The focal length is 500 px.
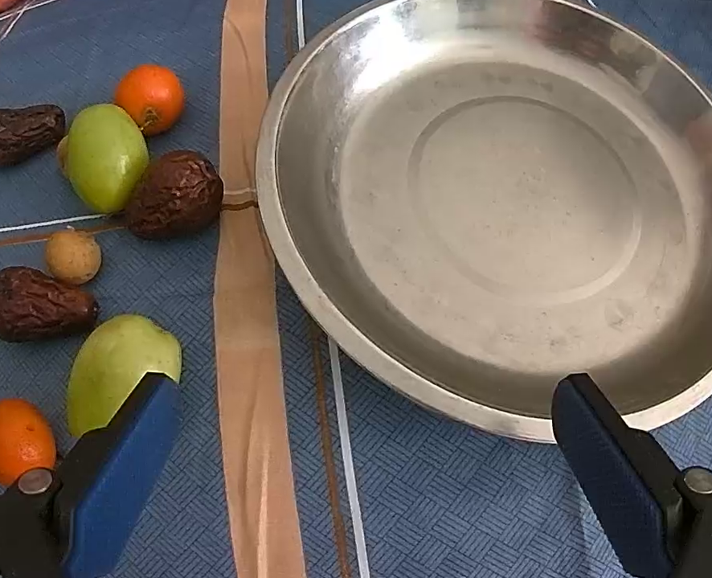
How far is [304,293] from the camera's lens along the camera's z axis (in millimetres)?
159

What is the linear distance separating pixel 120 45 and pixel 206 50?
0.065 m

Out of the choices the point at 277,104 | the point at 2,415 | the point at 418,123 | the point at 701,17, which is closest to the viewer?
the point at 2,415

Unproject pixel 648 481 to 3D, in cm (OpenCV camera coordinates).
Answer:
(4.9, 3.4, 6.8)

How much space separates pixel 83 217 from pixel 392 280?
0.491ft

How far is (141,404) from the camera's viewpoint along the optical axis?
94mm

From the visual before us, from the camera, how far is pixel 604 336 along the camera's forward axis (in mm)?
182

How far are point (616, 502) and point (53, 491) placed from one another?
0.322ft

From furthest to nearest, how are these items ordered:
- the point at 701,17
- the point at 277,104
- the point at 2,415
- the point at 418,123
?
the point at 701,17 → the point at 418,123 → the point at 277,104 → the point at 2,415

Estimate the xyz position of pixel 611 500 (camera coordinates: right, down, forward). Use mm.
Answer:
(47, 40, 77)

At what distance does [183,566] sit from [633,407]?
166 mm

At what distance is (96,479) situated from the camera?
7.2 centimetres

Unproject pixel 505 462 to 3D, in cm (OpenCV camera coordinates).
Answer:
(5.3, 6.3, 16.5)

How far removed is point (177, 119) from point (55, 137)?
7.6 cm

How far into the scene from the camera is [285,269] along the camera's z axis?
0.533 feet

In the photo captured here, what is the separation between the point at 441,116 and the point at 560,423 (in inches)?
6.65

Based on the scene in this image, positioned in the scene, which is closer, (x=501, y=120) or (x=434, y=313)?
(x=434, y=313)

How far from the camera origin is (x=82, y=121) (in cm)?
18.6

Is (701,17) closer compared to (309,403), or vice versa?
(309,403)

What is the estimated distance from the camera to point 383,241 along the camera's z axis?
20.0cm

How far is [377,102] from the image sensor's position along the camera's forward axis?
0.745ft

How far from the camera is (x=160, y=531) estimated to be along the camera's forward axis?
156 millimetres

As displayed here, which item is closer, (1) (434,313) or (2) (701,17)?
(1) (434,313)
